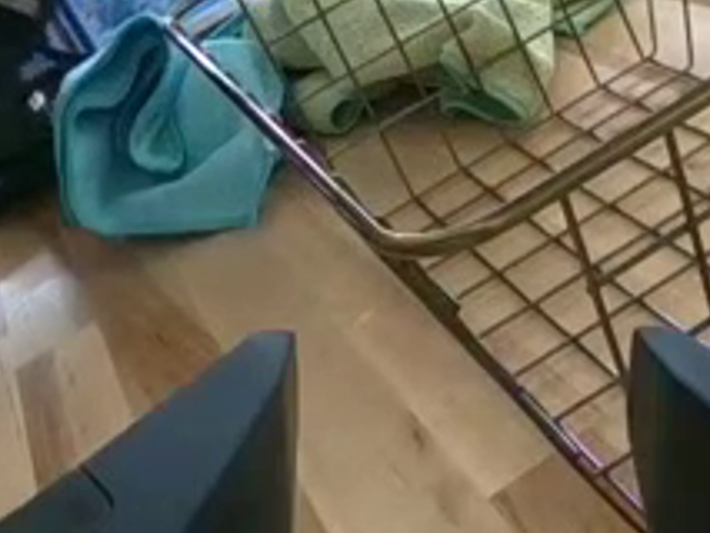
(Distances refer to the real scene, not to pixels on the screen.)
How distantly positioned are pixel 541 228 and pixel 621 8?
17.2 centimetres

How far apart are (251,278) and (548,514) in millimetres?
220

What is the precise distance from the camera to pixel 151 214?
544 mm

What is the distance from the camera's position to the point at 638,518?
11.42 inches

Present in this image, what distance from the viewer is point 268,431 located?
8.7cm

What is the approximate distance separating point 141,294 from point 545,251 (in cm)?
20.8

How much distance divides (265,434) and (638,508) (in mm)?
228

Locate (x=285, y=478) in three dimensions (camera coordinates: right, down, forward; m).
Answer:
(-0.006, 0.018, 0.097)

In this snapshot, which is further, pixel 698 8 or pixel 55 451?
pixel 698 8

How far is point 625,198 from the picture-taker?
1.363 feet

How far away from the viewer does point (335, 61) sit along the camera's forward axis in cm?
57.2

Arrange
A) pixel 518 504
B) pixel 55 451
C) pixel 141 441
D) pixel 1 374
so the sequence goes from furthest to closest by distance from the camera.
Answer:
pixel 1 374
pixel 55 451
pixel 518 504
pixel 141 441

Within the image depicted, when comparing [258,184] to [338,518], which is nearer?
[338,518]

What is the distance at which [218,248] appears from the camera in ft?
1.72

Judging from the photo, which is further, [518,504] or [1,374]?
[1,374]

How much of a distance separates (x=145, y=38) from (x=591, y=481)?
13.47 inches

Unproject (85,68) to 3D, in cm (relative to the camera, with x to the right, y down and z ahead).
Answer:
(-13.5, -10.0, 53.5)

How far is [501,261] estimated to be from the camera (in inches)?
16.40

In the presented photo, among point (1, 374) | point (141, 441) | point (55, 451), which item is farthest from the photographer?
point (1, 374)

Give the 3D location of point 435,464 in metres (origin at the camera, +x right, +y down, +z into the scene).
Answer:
(0.025, 0.061, 0.341)

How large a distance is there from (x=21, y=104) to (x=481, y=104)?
0.33 meters

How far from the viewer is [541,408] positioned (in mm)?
339

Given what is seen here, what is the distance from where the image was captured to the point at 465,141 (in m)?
0.51
